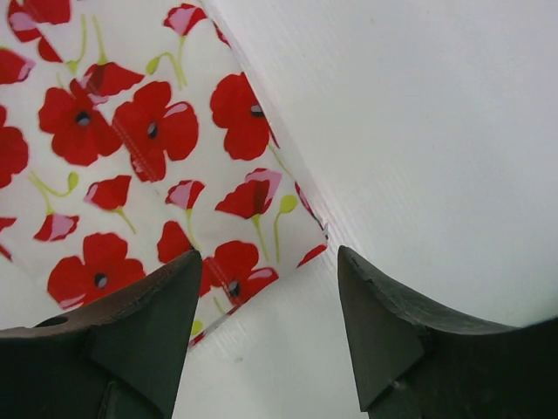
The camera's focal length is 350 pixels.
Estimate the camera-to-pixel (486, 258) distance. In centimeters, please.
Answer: 26.4 cm.
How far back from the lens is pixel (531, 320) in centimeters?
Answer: 27.0 cm.
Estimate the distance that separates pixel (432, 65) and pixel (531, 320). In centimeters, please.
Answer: 21.4 cm.
